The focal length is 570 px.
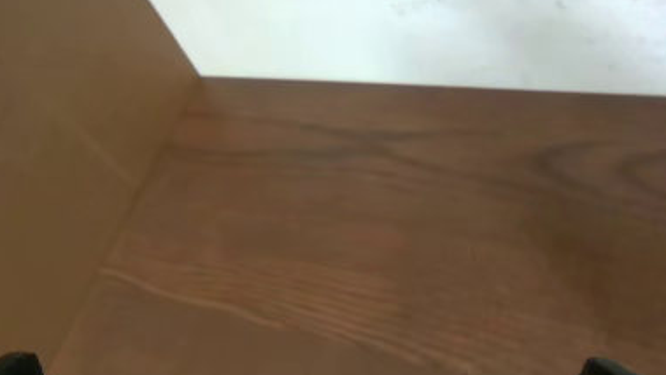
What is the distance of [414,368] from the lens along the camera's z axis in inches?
22.57

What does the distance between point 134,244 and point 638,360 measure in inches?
23.84

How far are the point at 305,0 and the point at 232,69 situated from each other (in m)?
0.219

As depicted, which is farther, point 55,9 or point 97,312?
point 97,312

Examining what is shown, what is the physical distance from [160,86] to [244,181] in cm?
20.9

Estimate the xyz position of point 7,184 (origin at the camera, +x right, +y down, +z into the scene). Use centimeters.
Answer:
(-37.4, -0.3, 63.2)

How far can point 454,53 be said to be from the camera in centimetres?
69.9

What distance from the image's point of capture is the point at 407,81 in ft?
2.526

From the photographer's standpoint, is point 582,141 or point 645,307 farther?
point 582,141

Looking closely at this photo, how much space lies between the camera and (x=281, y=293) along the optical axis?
663mm

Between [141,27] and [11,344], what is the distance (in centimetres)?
44.8

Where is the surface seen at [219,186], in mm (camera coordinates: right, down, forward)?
(-157, -1, 778)

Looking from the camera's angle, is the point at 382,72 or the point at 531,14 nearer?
the point at 531,14

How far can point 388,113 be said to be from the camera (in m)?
0.760

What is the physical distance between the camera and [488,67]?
702 mm

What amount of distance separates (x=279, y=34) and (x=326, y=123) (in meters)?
0.137

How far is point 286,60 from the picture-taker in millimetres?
815

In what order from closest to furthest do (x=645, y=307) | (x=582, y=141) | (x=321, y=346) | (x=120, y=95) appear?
(x=645, y=307) < (x=321, y=346) < (x=582, y=141) < (x=120, y=95)

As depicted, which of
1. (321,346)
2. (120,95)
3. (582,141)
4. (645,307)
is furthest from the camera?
(120,95)

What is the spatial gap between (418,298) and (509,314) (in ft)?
0.304

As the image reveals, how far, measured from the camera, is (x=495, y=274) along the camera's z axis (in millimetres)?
602

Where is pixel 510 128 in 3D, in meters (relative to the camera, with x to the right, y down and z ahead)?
(0.212, -0.070, 0.692)

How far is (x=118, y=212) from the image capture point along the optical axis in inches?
31.10
